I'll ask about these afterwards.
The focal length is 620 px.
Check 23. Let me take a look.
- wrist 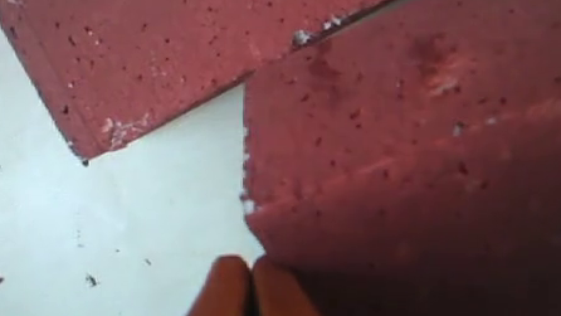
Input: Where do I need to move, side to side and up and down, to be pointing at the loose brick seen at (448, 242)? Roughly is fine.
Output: right 3 centimetres / up 2 centimetres
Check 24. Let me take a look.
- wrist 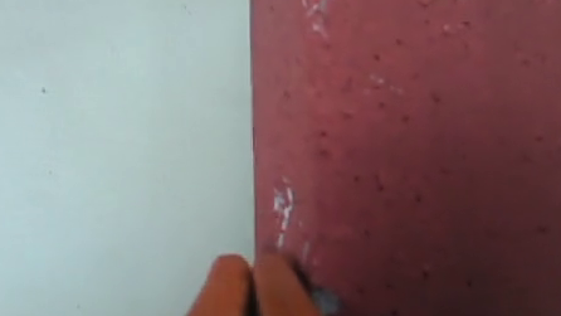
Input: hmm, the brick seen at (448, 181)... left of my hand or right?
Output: right
